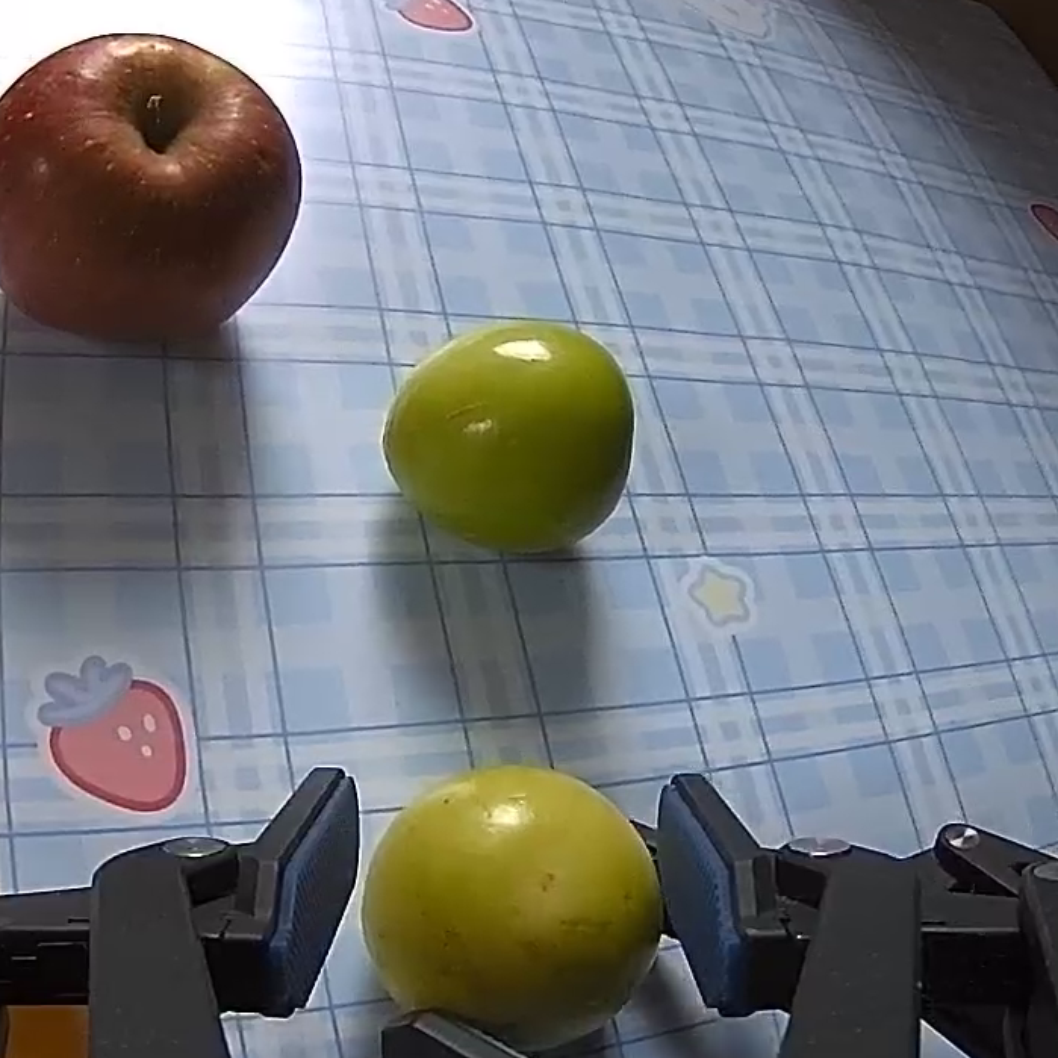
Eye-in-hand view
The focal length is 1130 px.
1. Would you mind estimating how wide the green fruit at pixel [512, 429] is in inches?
1.9
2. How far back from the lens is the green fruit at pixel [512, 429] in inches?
8.2
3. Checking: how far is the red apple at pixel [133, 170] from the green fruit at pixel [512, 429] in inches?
3.3
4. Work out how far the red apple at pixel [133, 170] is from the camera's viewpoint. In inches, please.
7.3
